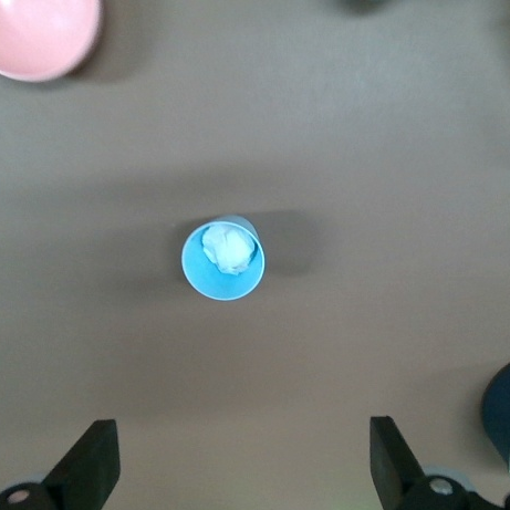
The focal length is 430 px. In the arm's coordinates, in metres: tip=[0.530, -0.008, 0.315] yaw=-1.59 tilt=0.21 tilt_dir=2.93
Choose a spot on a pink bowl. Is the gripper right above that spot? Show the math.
Pink bowl: pixel (25, 39)
Where the gripper would land: (271, 229)
Error right in the image: about -0.228 m
Error up in the image: about 0.189 m
Image right, in the arm's axes = (cos(yaw), sin(yaw)) = (cos(-1.59), sin(-1.59)) = (-0.019, -1.000)
Image up, in the arm's axes = (-sin(yaw), cos(yaw)) = (1.000, -0.019)
Move = error right * image right + error up * image up = -0.228 * (-0.019, -1.000) + 0.189 * (1.000, -0.019) = (0.193, 0.224) m
Target = tip + move = (0.530, -0.008) + (0.193, 0.224) = (0.723, 0.216) m
Length of the move = sqrt(0.193^2 + 0.224^2) = 0.296 m
Lined up (within 0.02 m)? 0.296 >= 0.02, so no
